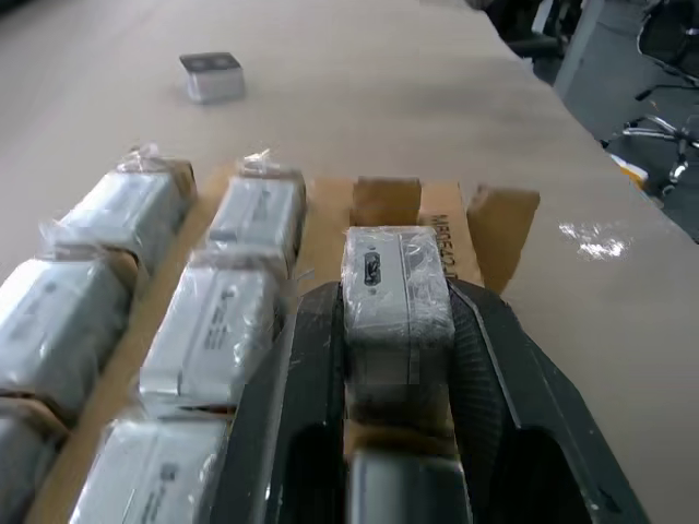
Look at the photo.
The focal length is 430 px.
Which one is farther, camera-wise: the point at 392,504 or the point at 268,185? the point at 268,185
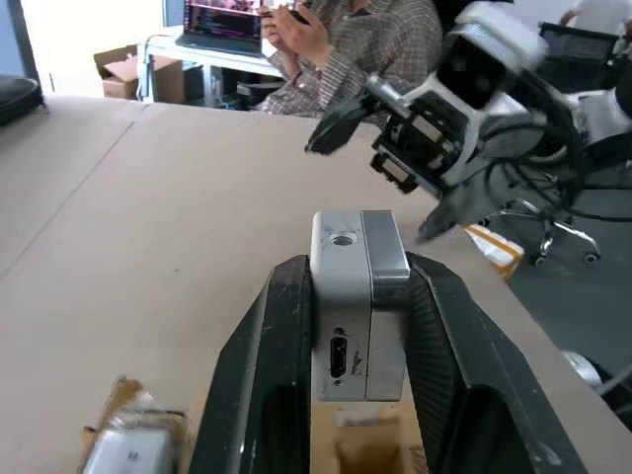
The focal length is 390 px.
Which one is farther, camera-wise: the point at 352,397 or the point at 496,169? the point at 496,169
